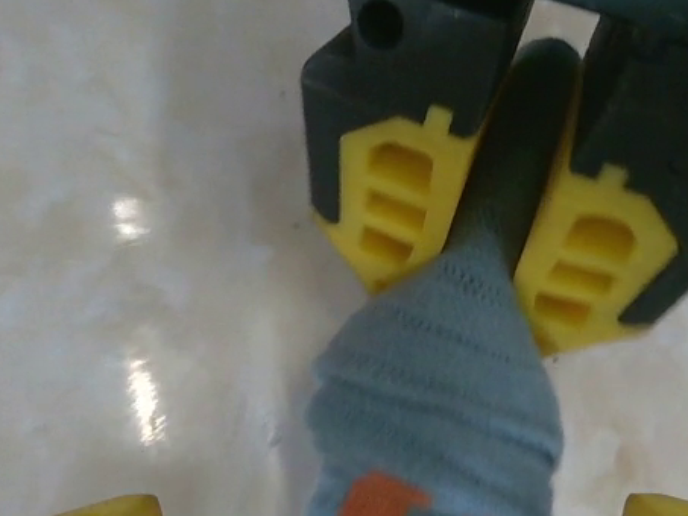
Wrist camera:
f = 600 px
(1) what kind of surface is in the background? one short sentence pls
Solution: It's a glossy, pale, mottled surface with bright light reflections on it.
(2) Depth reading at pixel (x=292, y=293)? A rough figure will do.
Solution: 6 inches
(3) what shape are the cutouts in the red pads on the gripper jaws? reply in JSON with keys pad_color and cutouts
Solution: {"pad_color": "yellow, not red", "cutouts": "three stacked slots per pad, the top one rounded"}
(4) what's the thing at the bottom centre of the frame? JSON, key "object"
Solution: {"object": "blue-grey knit fabric item, looks like a sock"}
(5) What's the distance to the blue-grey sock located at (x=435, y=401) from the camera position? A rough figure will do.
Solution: 4 inches
